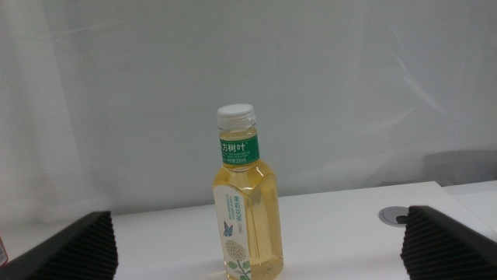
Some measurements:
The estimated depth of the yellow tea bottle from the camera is 35.4 cm.
